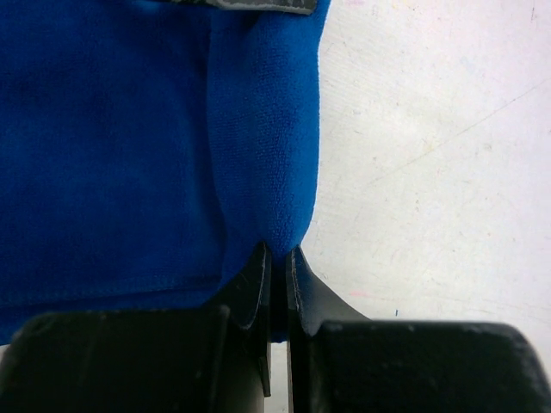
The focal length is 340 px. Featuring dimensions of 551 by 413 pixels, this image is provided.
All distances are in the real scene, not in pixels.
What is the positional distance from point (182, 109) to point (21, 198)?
82 mm

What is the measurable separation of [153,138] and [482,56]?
0.25 m

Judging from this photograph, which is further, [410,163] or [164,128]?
[410,163]

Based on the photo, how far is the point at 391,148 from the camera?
0.23 metres

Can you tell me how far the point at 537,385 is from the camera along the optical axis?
3.0cm

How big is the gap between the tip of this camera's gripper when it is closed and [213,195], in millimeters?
46

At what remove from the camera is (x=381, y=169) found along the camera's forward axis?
22.4cm

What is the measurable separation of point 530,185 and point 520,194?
14 mm

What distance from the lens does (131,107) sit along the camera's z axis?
0.528 ft

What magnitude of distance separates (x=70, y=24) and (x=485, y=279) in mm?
305

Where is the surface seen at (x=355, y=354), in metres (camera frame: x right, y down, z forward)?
(0.007, 0.013, 0.031)

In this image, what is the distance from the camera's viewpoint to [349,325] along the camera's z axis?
0.110 feet

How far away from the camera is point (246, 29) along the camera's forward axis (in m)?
0.14

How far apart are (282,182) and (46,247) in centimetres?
11.1

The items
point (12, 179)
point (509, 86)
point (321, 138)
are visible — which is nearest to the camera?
point (12, 179)

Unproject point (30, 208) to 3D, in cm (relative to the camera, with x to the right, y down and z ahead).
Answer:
(-11.1, -0.1, 14.8)

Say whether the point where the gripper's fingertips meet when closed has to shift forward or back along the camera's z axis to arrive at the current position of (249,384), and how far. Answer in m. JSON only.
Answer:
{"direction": "back", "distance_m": 0.085}

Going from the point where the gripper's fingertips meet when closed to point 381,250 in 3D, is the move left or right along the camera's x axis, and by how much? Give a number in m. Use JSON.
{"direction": "right", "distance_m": 0.067}

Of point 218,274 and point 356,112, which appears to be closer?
point 218,274

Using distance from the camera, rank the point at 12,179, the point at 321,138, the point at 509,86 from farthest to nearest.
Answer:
the point at 509,86, the point at 321,138, the point at 12,179

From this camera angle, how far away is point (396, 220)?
0.23 metres

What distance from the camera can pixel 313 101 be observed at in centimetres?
14.3

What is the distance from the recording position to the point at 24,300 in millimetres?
149

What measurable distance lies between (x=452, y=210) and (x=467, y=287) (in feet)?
0.20

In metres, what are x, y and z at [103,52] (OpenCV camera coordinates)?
(-0.083, -0.074, 0.156)

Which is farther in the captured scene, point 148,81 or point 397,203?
point 397,203

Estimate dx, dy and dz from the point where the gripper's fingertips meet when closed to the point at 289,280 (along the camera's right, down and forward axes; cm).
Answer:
(0.4, 0.3, -4.9)
